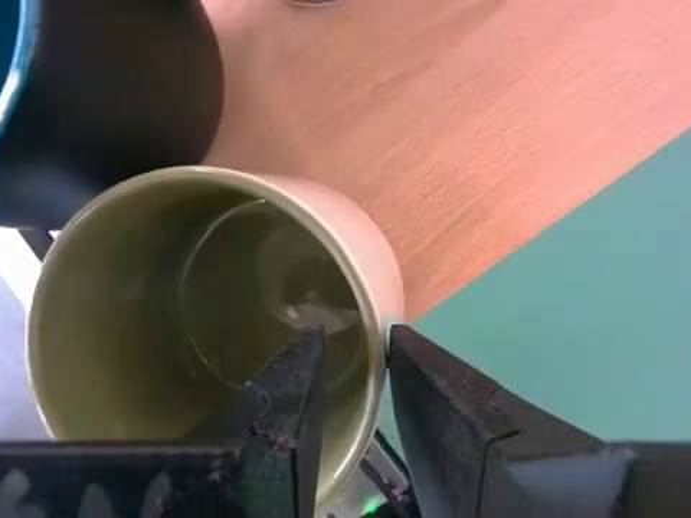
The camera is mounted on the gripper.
Query: If the olive-inside mug at (213, 258) slid sideways at a constant speed, which way, left or right, would get it out of the photo sooner?
Result: Left.
Query: If the arms must not cross, with one working from the image's left and the other from its right, which object goes to the right arm, the olive-inside mug at (213, 258) or the dark blue mug at (28, 100)?
Result: The olive-inside mug.
Query: Towing the dark blue mug at (28, 100) and the olive-inside mug at (213, 258) away from the lens together, is the dark blue mug at (28, 100) the trailing one?
Result: Yes.
Query: If the camera image were accidentally flipped horizontally twice, which side of the gripper would the dark blue mug at (28, 100) be on, right or left?
Result: Left.
